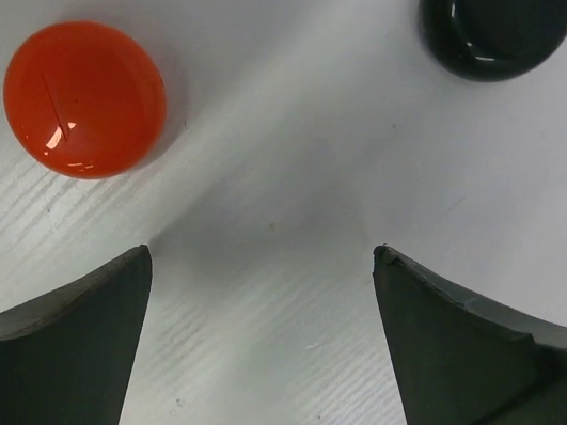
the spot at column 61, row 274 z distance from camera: 5.9 inches
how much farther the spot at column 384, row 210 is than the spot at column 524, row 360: 3.6 inches
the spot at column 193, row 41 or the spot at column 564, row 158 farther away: the spot at column 564, row 158
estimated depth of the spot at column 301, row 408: 6.8 inches
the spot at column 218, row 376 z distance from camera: 6.5 inches
